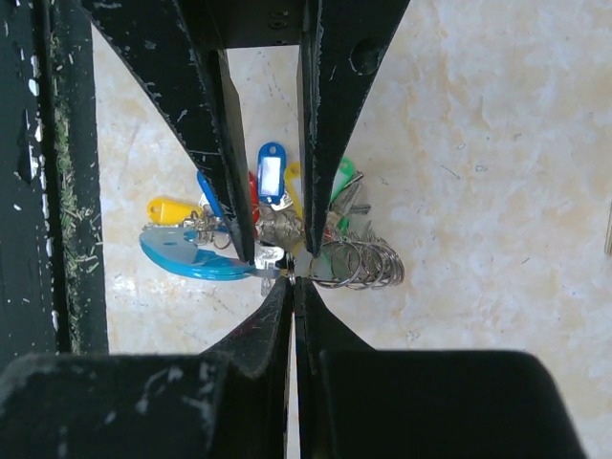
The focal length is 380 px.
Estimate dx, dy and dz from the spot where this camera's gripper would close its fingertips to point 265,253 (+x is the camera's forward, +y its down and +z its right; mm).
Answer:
(6, -11, -13)

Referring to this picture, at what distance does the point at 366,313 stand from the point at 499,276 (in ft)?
0.395

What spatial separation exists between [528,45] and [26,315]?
466 millimetres

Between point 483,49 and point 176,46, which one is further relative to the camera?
point 483,49

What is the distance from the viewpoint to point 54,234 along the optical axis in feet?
1.015

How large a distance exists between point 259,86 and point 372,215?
0.137 m

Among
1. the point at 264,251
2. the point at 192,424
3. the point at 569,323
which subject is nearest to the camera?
the point at 192,424

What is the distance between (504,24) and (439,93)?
2.80 inches

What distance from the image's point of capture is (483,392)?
32 millimetres

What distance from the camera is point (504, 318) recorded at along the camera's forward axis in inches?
13.07

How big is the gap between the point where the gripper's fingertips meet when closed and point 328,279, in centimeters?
1.6

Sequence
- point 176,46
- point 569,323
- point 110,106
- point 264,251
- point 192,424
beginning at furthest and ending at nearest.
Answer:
point 569,323, point 110,106, point 264,251, point 176,46, point 192,424

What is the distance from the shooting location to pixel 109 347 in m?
0.324

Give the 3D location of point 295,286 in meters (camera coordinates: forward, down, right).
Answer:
(0.131, 0.019, -0.004)

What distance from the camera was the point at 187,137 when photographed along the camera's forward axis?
99 millimetres

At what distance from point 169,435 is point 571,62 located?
378 mm

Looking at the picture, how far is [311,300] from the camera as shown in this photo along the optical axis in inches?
4.41

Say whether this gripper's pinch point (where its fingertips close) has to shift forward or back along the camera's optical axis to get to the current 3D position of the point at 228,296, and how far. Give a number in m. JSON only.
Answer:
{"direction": "forward", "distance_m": 0.170}

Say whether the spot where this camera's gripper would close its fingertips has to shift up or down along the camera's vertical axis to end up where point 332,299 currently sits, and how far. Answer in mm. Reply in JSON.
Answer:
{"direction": "down", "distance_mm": 38}

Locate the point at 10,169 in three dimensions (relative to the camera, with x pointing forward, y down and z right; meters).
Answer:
(0.293, -0.050, -0.234)

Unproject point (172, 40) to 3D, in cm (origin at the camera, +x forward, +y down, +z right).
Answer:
(7.6, -3.9, -2.7)

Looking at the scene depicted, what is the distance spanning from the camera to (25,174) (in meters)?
0.294

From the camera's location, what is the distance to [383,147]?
0.991 ft

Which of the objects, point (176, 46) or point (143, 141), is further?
point (143, 141)

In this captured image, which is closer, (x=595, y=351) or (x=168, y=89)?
(x=168, y=89)

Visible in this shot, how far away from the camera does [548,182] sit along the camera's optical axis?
1.022 feet

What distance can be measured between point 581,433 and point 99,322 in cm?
46.5
